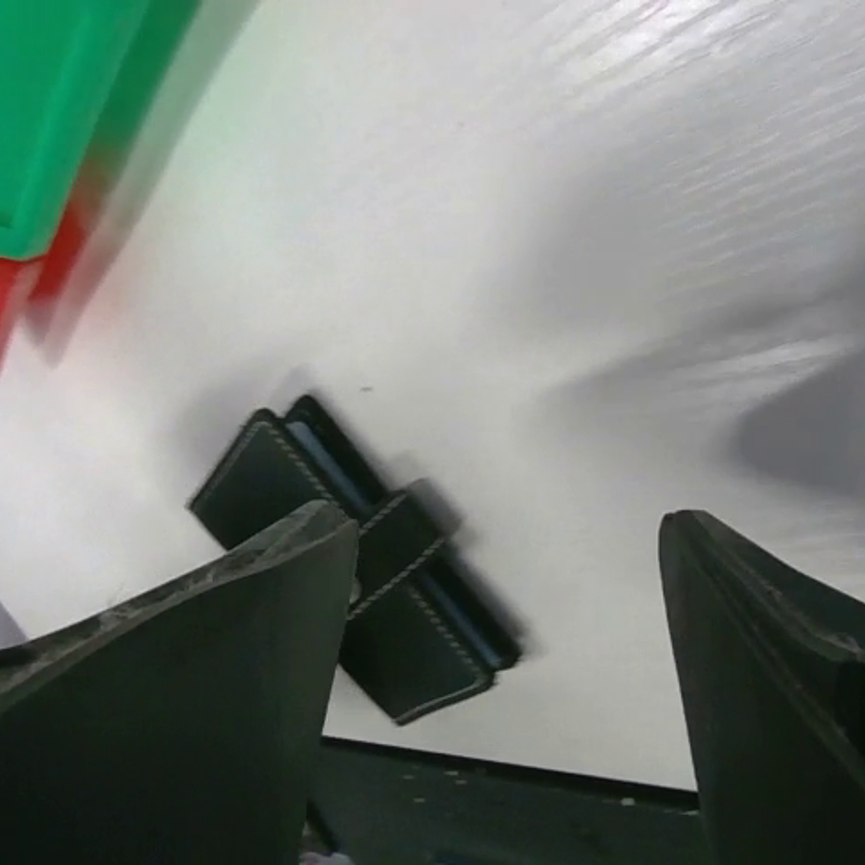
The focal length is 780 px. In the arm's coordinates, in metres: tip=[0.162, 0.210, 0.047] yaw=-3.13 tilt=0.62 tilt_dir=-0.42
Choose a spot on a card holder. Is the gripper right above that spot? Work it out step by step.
Card holder: at (429, 644)
Where the gripper would land: (601, 424)
Offset right in the image ≈ -0.040 m
Offset up in the image ≈ -0.084 m
Image right, in the arm's axes = (cos(yaw), sin(yaw)) = (cos(-3.13), sin(-3.13)) = (-1.000, -0.012)
Image up, in the arm's axes = (-sin(yaw), cos(yaw)) = (0.012, -1.000)
Move = offset right × image right + offset up × image up = -0.040 × (-1.000, -0.012) + (-0.084) × (0.012, -1.000) = (0.039, 0.084) m
Goal = tip + move = (0.162, 0.210) + (0.039, 0.084) = (0.201, 0.294) m
Distance to move = √(0.039² + 0.084²) = 0.093 m
Lined up (within 0.02 m)? 0.093 ≥ 0.02, so no
